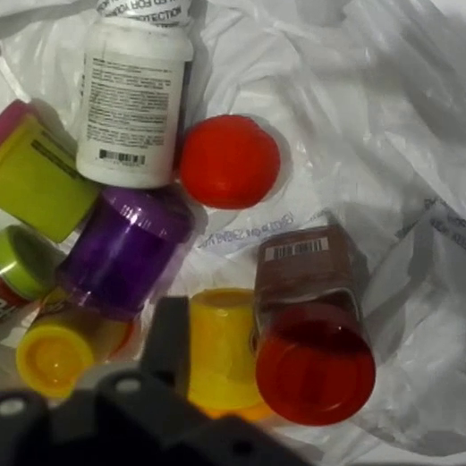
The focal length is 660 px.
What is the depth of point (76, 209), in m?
0.293
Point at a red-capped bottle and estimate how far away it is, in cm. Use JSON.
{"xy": [315, 354], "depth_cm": 23.5}
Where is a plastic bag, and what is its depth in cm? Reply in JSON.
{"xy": [334, 57], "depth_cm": 27.5}
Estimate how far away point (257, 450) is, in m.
0.091
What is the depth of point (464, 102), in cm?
25.3
